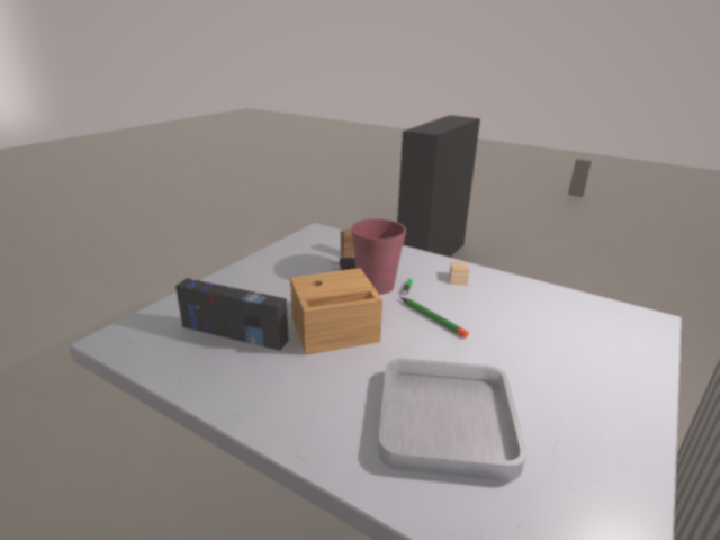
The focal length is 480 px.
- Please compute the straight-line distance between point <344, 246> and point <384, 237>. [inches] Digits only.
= 4.5
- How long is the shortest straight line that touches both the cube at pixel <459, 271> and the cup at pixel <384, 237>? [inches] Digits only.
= 3.8
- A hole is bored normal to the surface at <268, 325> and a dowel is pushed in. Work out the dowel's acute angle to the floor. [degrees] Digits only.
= 0
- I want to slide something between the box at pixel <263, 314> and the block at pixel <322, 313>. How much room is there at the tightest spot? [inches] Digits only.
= 0.6
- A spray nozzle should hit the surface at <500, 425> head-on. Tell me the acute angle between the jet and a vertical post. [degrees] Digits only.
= 0
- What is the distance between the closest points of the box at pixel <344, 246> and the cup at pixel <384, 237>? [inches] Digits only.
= 3.3
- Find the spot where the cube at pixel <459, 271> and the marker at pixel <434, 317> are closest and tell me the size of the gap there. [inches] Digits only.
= 4.1
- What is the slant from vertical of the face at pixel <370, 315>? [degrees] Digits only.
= 0
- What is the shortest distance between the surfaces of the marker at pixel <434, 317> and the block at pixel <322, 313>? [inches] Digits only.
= 2.8
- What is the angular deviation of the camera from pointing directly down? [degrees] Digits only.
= 63
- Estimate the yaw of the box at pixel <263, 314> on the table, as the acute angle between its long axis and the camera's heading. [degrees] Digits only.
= 71
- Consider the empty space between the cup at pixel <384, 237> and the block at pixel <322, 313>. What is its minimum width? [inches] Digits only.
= 1.5
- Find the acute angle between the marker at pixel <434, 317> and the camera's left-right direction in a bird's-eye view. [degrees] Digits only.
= 50
